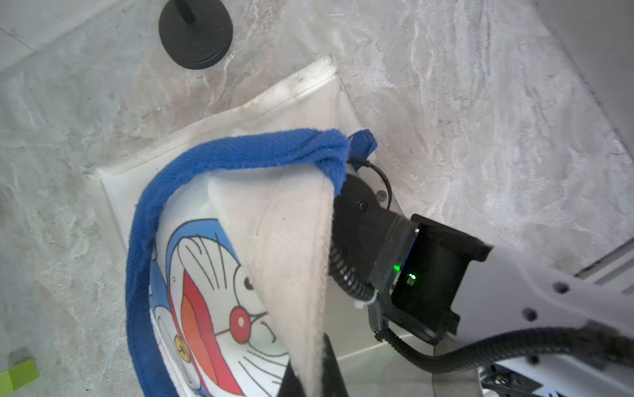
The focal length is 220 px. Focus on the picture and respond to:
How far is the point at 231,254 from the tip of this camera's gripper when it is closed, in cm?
5.0

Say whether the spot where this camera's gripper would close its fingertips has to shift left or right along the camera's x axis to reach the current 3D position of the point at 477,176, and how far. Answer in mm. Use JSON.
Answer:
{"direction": "right", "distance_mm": 255}

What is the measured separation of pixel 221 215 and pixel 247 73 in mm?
313

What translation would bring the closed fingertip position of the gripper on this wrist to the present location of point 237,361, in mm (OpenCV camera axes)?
(-37, 25, 19)

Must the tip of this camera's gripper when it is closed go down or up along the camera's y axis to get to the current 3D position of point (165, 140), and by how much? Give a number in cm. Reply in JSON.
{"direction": "up", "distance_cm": 14.4}

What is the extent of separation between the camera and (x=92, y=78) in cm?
35.1

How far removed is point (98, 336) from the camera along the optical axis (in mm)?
331

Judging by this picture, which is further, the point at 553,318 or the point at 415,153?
the point at 415,153

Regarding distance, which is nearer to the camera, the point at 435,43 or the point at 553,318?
the point at 553,318

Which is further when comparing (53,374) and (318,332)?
(53,374)

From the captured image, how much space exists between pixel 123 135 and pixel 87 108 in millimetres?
72

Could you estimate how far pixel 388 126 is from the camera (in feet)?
1.118

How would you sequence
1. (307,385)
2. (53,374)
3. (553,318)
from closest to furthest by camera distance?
(307,385) → (553,318) → (53,374)

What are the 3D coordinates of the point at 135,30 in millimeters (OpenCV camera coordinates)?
(-279, -260, 354)

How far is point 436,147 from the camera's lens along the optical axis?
339mm

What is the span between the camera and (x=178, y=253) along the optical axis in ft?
0.404

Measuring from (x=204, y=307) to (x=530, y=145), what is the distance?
47.1 centimetres

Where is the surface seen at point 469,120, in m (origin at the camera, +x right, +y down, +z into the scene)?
(0.245, -0.121, 0.341)

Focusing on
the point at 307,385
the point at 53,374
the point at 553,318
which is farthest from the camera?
the point at 53,374

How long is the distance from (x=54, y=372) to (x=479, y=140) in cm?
71.9

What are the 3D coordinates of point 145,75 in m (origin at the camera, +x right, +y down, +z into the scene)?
(-0.260, -0.191, 0.350)

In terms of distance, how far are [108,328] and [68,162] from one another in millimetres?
247

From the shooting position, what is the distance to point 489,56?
34.6 cm

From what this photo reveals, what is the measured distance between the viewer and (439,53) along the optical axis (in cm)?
34.6

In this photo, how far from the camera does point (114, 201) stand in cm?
34.0

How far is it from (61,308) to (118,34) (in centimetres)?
40.7

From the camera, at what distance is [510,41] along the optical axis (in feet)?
1.139
